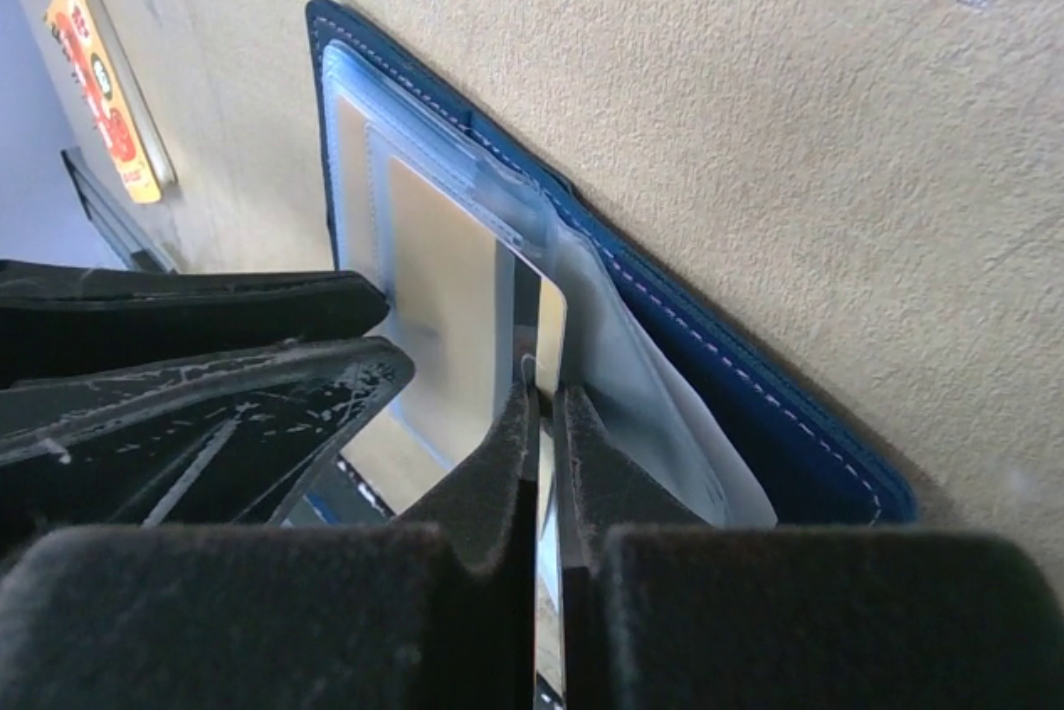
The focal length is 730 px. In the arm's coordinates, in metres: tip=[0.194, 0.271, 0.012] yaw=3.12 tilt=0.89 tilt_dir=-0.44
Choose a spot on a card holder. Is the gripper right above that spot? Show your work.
Card holder: at (767, 460)
Spot straight below the gripper: (575, 379)
Error right in the picture ~ 0.049 m
Error up in the picture ~ 0.015 m (measured in the arm's xy plane; from this camera angle, the point appears below the landing spot)
Picture right, in the arm's axes = (cos(yaw), sin(yaw)) = (cos(3.12), sin(3.12)) = (-1.000, 0.022)
Picture up, in the arm's axes = (-sin(yaw), cos(yaw)) = (-0.022, -1.000)
Move = error right * picture right + error up * picture up = 0.049 * (-1.000, 0.022) + 0.015 * (-0.022, -1.000) = (-0.049, -0.014) m
Goal = tip + move = (0.194, 0.271) + (-0.049, -0.014) = (0.145, 0.257) m
Distance to move = sqrt((-0.049)**2 + (-0.014)**2) = 0.051 m
Lined up (within 0.02 m)? 0.051 >= 0.02, so no
